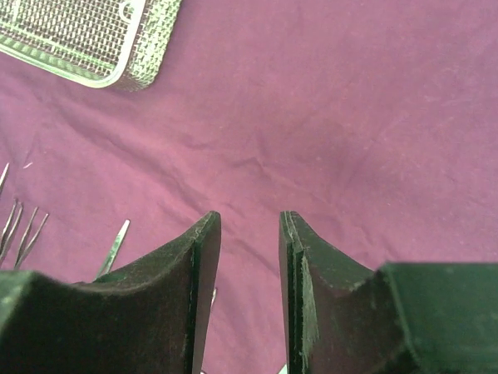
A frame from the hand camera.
Would the tweezers near 115,246 remain out ahead of the end effector after it moves 3.5 cm forward? Answer yes or no. -> yes
hmm, the tweezers near 115,246... left of my hand or right? -> left
